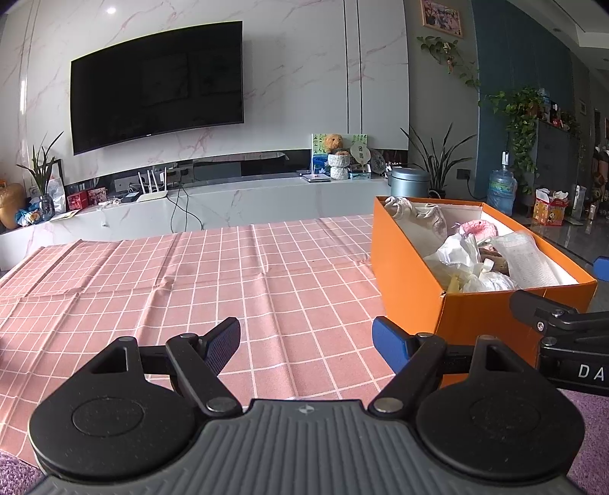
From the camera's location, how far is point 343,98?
167.2 cm

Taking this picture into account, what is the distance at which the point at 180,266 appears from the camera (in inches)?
18.99

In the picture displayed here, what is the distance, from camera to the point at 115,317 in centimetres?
33.8

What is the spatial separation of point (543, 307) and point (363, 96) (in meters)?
1.942

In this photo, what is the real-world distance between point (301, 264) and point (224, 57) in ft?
4.991

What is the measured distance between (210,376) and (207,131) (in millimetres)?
1817

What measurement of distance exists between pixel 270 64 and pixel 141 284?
5.375 feet

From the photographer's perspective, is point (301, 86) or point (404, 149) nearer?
point (301, 86)

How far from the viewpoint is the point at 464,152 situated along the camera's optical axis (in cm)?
201.0

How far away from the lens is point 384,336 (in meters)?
0.121

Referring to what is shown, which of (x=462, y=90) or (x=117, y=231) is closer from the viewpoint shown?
(x=117, y=231)

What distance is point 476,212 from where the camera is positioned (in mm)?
439

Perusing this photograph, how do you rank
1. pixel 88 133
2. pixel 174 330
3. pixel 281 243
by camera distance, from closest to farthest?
pixel 174 330 → pixel 281 243 → pixel 88 133

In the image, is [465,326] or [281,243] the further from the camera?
[281,243]

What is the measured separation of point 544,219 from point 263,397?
2.775m

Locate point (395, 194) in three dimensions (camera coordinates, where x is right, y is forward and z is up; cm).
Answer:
(53.0, 161.9, 35.7)

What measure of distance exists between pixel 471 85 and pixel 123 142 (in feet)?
8.711

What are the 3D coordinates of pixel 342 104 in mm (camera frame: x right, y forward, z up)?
(239, 1693, 986)

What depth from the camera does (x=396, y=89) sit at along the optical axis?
1.703m

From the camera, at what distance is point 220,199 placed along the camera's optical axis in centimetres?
154.1

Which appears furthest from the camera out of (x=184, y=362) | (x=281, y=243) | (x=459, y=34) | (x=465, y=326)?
(x=459, y=34)

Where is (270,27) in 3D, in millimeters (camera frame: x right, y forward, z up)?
(-229, 1377, 1445)

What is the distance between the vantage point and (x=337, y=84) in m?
1.627
